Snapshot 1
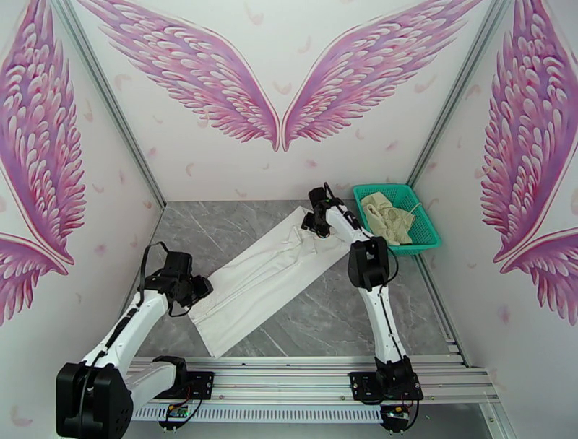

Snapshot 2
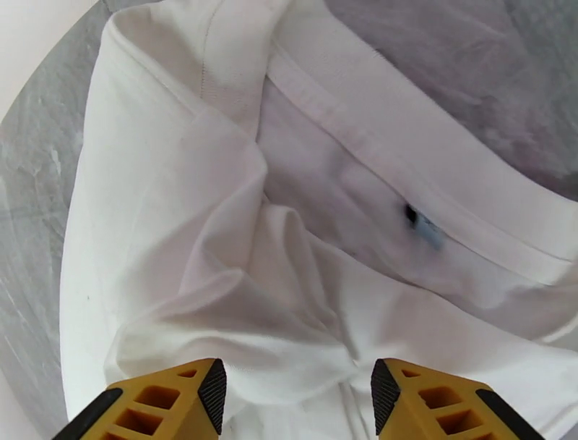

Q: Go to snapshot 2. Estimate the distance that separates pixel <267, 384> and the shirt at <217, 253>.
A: 5.3 cm
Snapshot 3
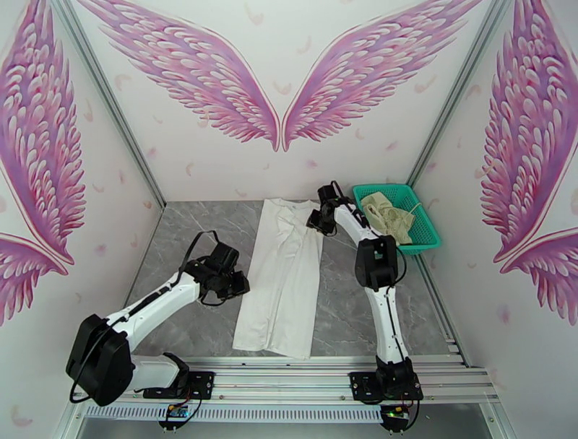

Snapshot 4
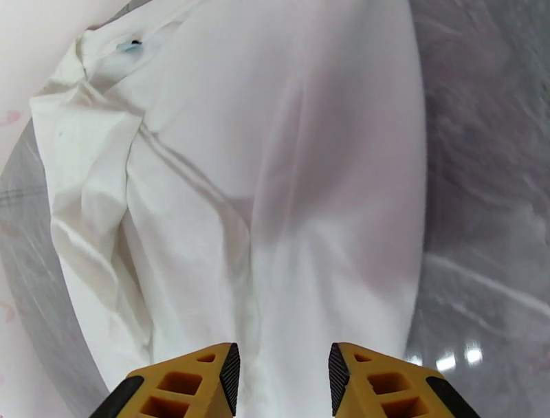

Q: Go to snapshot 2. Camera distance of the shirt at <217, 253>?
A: 10.0 cm
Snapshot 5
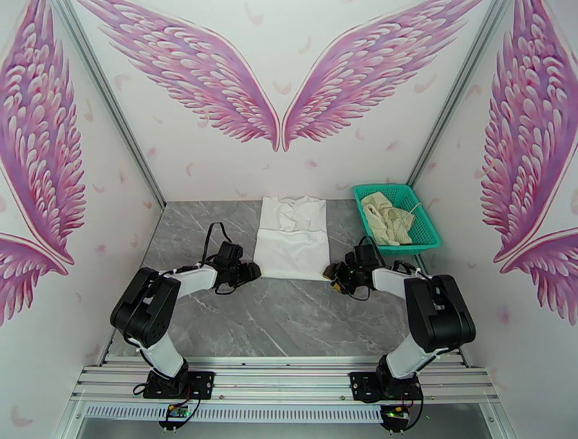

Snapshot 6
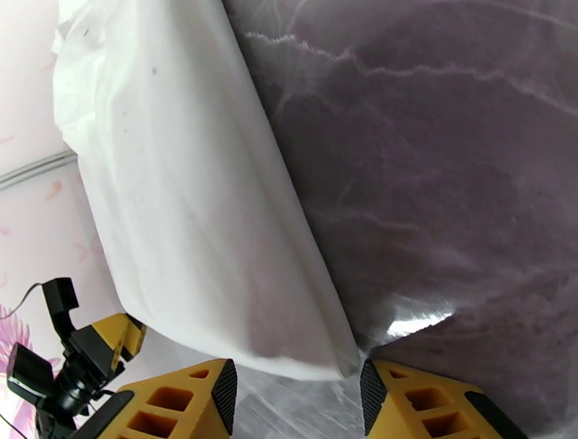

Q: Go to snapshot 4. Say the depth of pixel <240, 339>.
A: 15.4 cm
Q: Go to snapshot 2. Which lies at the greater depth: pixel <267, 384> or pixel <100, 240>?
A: Pixel <100, 240>
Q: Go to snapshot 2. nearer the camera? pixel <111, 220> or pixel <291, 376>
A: Pixel <291, 376>
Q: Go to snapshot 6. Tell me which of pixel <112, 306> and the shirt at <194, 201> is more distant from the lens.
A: Pixel <112, 306>
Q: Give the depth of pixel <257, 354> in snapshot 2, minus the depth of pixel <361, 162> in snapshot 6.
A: 3.1 cm
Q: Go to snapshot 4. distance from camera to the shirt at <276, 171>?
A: 13.1 cm
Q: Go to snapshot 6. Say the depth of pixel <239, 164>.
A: 7.4 cm
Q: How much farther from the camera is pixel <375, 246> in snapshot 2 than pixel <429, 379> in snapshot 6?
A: 3.3 cm
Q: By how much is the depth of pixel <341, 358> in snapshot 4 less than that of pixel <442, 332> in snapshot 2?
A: 2.3 cm
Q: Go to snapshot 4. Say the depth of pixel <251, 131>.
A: 13.2 cm
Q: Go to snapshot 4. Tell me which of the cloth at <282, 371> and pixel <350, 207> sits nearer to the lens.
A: Pixel <350, 207>
